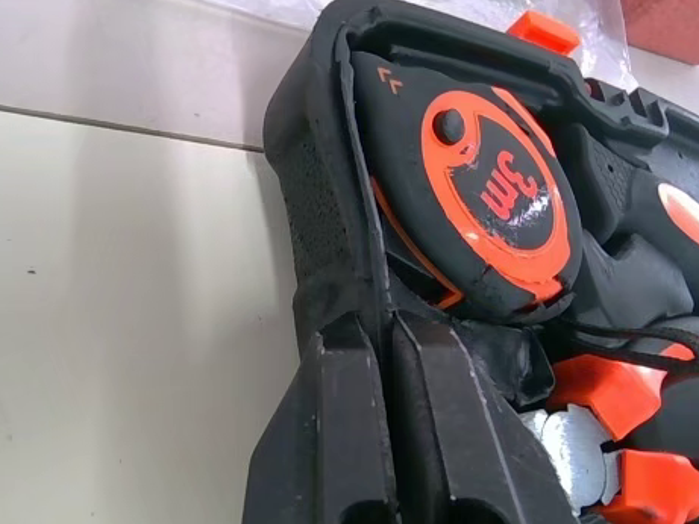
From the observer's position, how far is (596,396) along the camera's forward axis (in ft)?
0.423

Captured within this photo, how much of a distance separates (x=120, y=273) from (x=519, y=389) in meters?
0.081

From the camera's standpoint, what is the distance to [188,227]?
0.389ft

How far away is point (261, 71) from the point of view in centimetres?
14.4

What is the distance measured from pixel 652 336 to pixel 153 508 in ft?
0.380

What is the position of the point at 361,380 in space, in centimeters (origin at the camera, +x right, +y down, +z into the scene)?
(0.1, 1.5, 7.2)

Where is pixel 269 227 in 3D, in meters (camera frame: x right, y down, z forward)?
(-0.018, -0.007, 0.131)

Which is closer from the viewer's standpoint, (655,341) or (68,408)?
(68,408)

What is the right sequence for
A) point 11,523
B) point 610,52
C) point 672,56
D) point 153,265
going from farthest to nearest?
point 672,56 > point 610,52 > point 153,265 > point 11,523

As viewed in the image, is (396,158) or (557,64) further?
(557,64)

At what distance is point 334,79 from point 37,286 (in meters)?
0.064

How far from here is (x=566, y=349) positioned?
0.136m

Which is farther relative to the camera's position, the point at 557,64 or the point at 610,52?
the point at 610,52

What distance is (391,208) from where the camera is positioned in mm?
111

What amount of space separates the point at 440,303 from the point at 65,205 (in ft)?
0.235

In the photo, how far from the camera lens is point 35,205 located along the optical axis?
104 millimetres

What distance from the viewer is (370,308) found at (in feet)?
0.310

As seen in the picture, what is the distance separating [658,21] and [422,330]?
0.253 metres

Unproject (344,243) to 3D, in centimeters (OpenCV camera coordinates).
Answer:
(-0.1, -0.3, 10.2)

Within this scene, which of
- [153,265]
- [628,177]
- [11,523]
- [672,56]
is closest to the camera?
[11,523]

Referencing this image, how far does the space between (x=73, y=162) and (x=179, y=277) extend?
29 millimetres

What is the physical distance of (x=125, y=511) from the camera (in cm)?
9.1

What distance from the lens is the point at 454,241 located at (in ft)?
0.365
